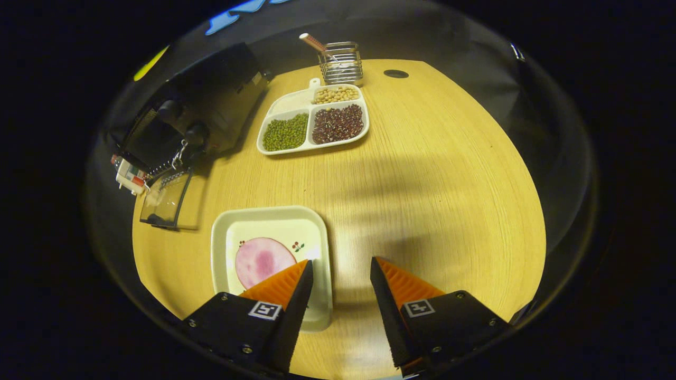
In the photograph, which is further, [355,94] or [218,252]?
[355,94]

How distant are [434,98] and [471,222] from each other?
0.232 meters

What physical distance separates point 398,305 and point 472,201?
0.470ft

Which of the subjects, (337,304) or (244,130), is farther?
(244,130)

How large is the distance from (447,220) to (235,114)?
324 mm

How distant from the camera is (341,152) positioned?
0.191m

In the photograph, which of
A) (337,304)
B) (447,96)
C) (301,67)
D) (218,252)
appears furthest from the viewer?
(301,67)

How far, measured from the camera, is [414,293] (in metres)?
0.079

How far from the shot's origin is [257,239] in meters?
0.160

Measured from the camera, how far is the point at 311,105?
218 millimetres

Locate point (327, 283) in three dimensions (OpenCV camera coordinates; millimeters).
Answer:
(-11, 90, 130)

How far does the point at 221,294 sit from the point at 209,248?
15.5cm

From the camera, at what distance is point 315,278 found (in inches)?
5.42

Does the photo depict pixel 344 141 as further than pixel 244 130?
No

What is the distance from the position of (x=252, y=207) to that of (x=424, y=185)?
194 mm

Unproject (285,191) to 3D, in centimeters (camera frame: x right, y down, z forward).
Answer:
(-6.0, -0.3, 18.2)

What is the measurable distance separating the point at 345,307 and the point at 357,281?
3.3cm

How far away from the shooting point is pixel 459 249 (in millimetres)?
125

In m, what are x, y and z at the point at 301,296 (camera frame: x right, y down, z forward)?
(-0.026, 0.079, 0.093)

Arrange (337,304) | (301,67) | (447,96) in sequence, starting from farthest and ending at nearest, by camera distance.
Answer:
(301,67) > (447,96) > (337,304)

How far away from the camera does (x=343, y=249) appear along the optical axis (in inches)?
5.80

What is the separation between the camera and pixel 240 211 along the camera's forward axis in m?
0.170

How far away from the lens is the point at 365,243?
146 mm
